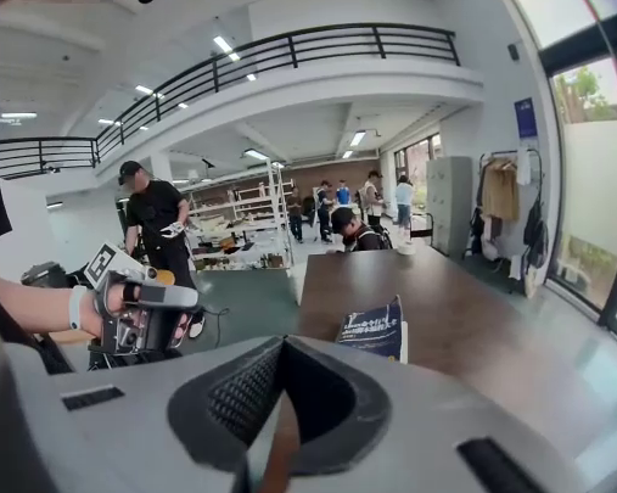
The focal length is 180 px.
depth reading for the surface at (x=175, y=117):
211 centimetres.
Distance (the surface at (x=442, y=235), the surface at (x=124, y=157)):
635 centimetres.
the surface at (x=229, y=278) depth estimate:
283 centimetres.
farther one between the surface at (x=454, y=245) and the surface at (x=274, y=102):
The surface at (x=454, y=245).
